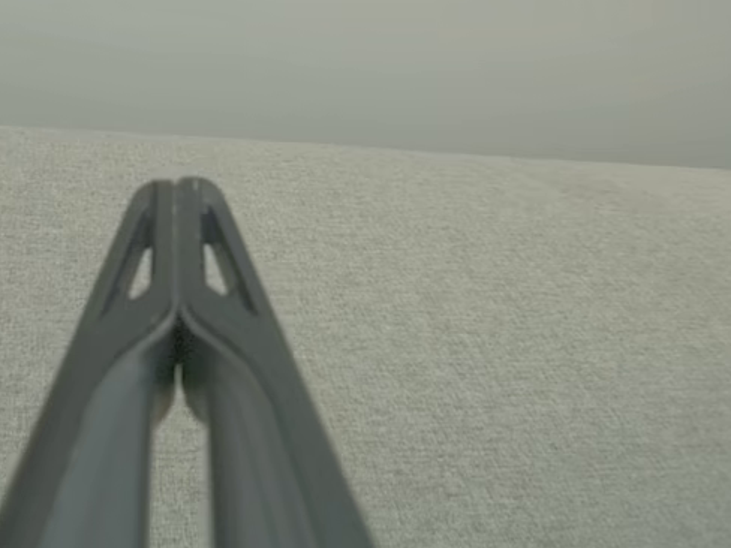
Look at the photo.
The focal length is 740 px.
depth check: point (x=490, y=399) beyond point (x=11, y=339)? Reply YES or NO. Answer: YES
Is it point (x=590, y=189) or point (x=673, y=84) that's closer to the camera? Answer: Point (x=590, y=189)
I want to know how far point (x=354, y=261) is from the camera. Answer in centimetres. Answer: Approx. 37.1 centimeters
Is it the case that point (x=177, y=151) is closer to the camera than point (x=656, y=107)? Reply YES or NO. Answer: YES
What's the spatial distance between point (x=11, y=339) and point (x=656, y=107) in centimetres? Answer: Approx. 69.5 centimeters
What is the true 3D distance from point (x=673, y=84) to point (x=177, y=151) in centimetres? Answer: Approx. 54.2 centimeters
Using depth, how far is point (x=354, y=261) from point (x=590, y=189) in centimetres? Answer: Approx. 21.9 centimeters
